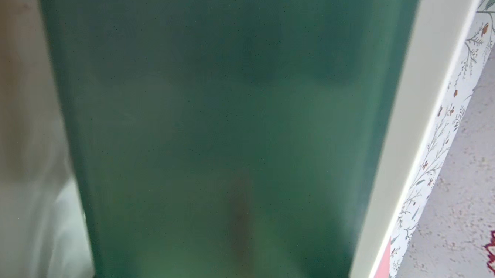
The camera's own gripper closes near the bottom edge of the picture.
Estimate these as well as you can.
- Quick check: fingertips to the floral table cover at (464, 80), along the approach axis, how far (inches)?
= 8.0
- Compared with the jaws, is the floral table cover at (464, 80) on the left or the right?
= right
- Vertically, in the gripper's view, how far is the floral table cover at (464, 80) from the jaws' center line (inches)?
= 0.3 up
